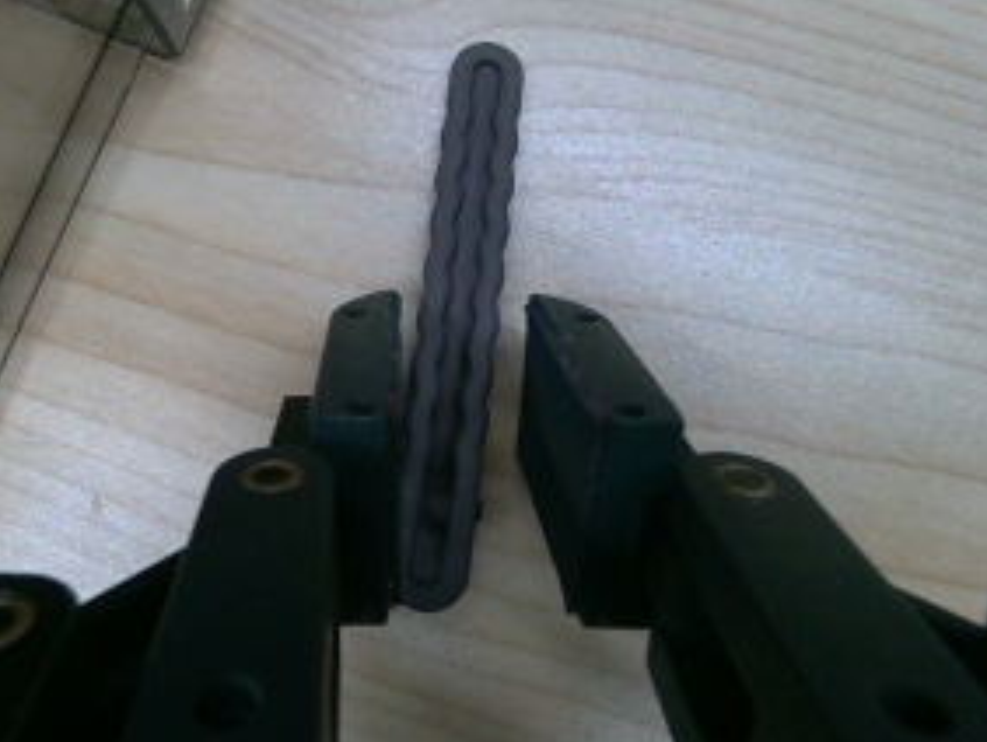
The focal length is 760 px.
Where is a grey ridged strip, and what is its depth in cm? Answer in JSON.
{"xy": [449, 358], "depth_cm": 9.1}
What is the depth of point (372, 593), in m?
0.076
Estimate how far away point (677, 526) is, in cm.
6.9
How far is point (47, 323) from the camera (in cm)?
11.4
